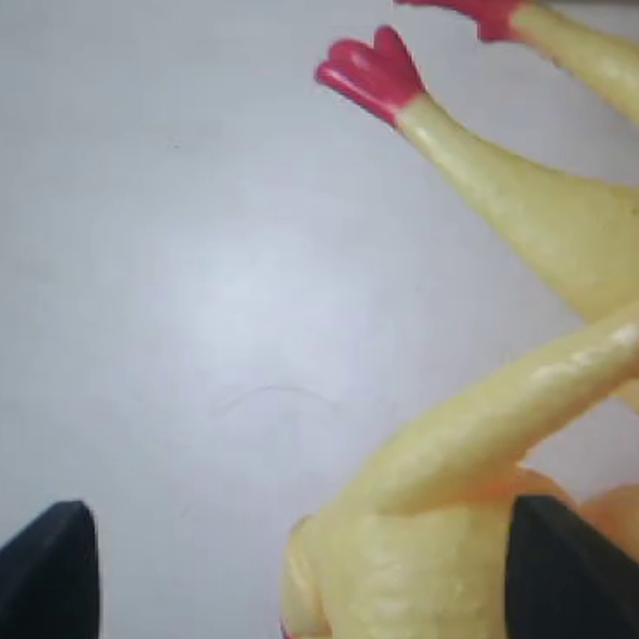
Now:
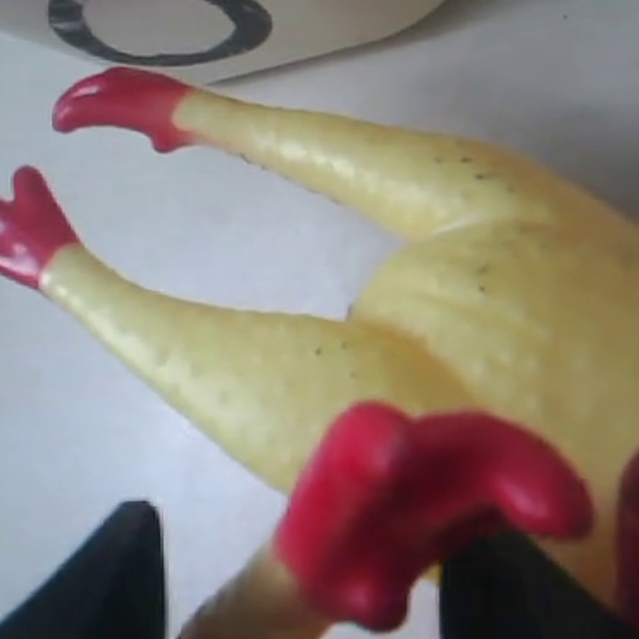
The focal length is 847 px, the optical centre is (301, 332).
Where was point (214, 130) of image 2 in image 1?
[541, 34]
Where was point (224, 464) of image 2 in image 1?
[412, 312]
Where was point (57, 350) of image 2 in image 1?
[272, 189]
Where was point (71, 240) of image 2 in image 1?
[423, 91]
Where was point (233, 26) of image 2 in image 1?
out of view
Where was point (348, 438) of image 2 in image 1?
out of view
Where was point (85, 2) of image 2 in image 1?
out of view
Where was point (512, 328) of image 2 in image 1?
out of view
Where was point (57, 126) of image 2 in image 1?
out of view
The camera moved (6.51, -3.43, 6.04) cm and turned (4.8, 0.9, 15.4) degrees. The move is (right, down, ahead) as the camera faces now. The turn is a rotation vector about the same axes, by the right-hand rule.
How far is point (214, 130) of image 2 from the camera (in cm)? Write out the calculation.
Same point in image 1: (541, 34)
Lens distortion: small
Without the rotation = (541, 34) rotated by (-4.8, -0.9, -15.4) degrees = (445, 63)
Parallax in x = 445 - 214 = 231 px
Pixels from centre = 445 - 301 = 144 px
Depth = (focal length * move right - pixels from centre * move ahead) / parallax = (847 * 6.51 - 144 * 6.04) / 231 = (5513.97 - 869.76) / 231 = 4644.21 / 231 = 20.1 cm
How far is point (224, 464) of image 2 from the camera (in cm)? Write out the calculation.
Same point in image 1: (412, 312)
Lens distortion: small
Without the rotation = (412, 312) rotated by (-4.8, -0.9, -15.4) degrees = (399, 355)
Parallax in x = 399 - 224 = 175 px
Pixels from centre = 399 - 301 = 98 px
Depth = (focal length * move right - pixels from centre * move ahead) / parallax = (847 * 6.51 - 98 * 6.04) / 175 = (5513.97 - 591.92) / 175 = 4922.05 / 175 = 28.1 cm
